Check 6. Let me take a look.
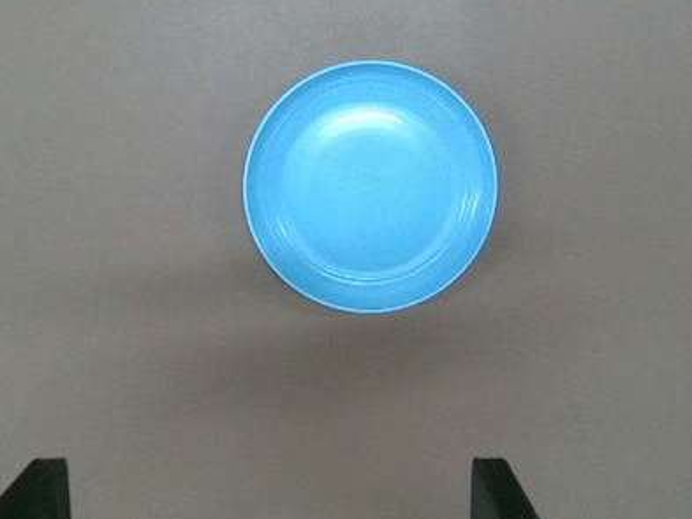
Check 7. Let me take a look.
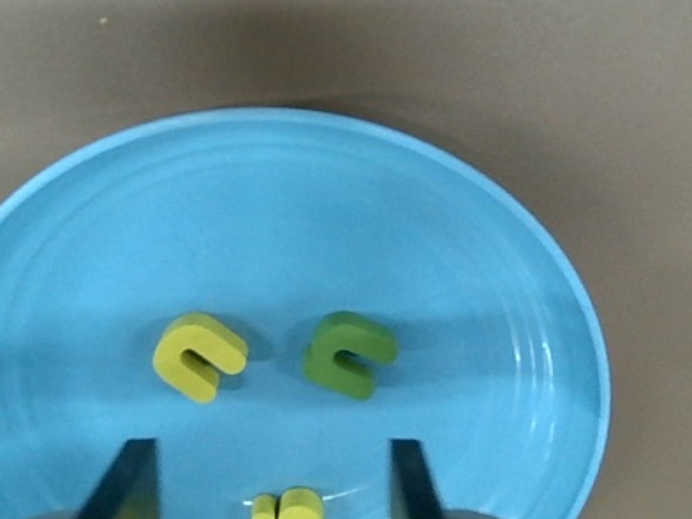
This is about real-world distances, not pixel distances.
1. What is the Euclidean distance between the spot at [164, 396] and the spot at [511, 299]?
109 mm
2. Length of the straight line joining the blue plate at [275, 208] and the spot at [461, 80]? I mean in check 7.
62 mm
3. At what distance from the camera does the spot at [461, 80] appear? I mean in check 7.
183 mm
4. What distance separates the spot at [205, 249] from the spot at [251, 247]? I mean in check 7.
13 mm
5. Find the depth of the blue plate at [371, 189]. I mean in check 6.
547 mm
